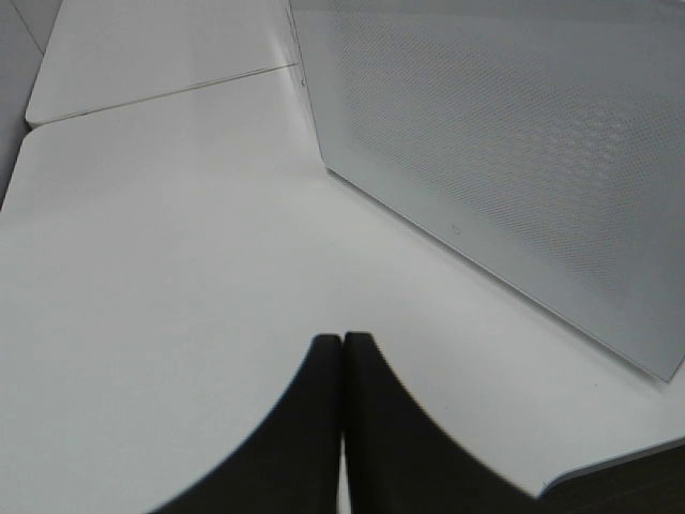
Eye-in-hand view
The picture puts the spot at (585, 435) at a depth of 33.4 centimetres.
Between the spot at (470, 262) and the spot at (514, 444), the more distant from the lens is the spot at (470, 262).
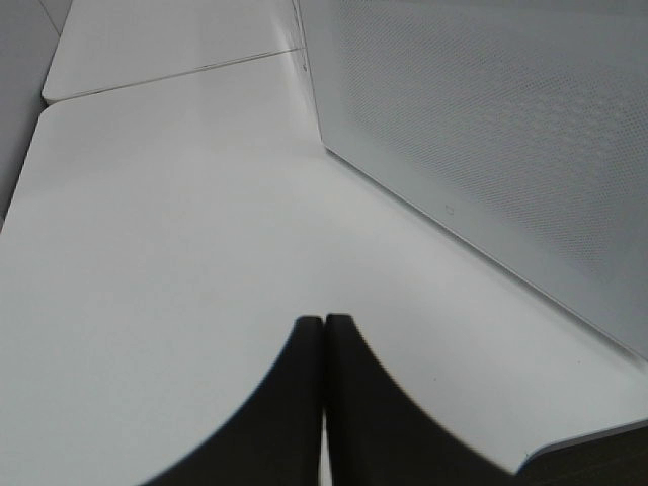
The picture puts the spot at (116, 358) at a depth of 40.4 centimetres.
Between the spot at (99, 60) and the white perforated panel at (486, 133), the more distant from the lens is the spot at (99, 60).
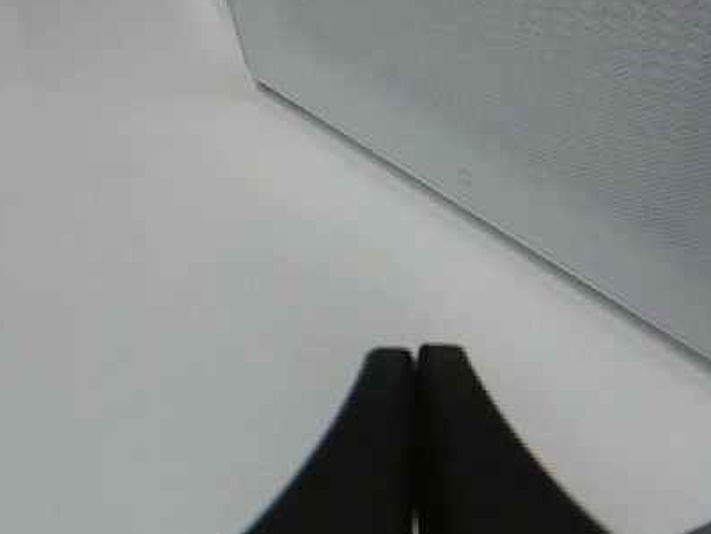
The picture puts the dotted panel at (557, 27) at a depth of 30.9 centimetres.
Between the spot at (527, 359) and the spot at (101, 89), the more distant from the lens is the spot at (101, 89).
